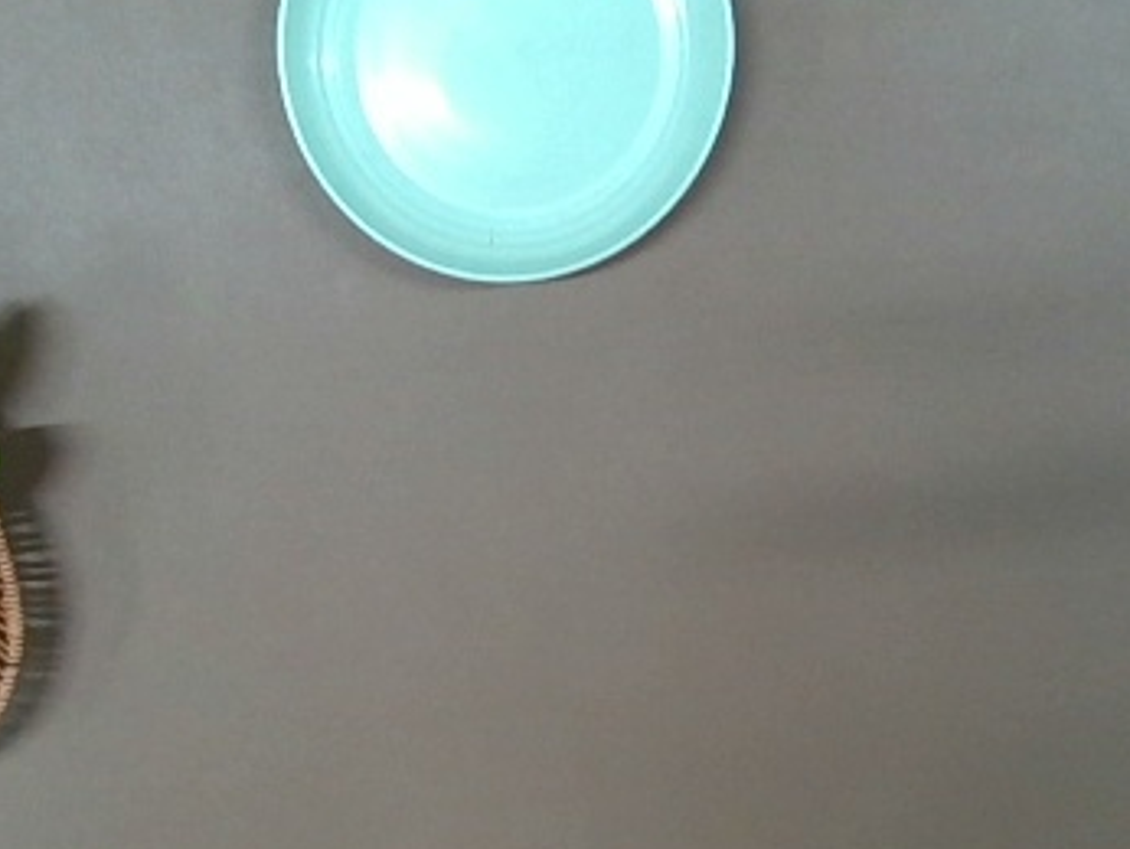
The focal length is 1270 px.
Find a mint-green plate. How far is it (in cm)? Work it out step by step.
Pixel: (511, 44)
Edges: (279, 42), (733, 42)
Size in the image = 733 − 279 = 454 px
Physical size ≈ 19.8 cm
Depth = focal length × physical size ÷ size in the image = 1270 × 19.8 ÷ 454 = 55.4 cm
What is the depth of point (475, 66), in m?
0.57
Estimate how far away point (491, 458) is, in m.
0.61
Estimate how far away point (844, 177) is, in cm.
58.2
